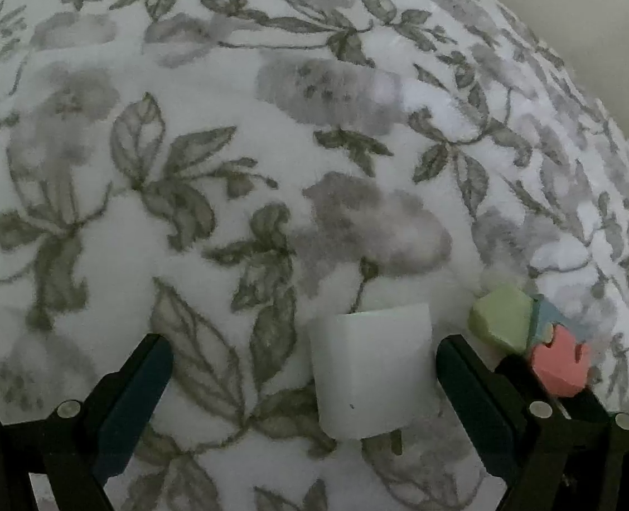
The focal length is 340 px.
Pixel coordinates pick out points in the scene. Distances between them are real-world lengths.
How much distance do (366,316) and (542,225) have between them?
130mm

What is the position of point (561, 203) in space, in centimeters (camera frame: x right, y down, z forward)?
(16.2, -3.2, 18.0)

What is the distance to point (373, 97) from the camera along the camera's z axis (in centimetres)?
15.7

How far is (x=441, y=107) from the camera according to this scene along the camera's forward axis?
0.17 m

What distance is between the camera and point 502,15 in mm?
242

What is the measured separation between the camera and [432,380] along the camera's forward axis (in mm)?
109

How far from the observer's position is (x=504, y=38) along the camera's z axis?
0.23 m

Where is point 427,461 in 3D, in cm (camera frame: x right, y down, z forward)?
(5.0, 9.0, 12.5)

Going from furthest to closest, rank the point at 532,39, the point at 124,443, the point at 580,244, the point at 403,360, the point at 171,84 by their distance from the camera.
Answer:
the point at 532,39 → the point at 580,244 → the point at 171,84 → the point at 403,360 → the point at 124,443

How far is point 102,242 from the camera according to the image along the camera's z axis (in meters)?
0.12

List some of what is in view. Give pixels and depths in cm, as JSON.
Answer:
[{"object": "plush floral blanket", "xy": [192, 139], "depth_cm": 13.3}, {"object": "pastel toy", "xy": [521, 338], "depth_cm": 12.2}, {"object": "white rounded block", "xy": [373, 376], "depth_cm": 10.2}]

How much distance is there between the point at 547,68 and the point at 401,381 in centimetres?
32.0

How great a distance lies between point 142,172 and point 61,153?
0.04m

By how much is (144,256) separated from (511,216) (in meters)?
0.18

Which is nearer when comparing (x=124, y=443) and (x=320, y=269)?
(x=124, y=443)

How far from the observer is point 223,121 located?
5.45 inches

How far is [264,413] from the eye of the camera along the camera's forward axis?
0.12m

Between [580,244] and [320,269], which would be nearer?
[320,269]
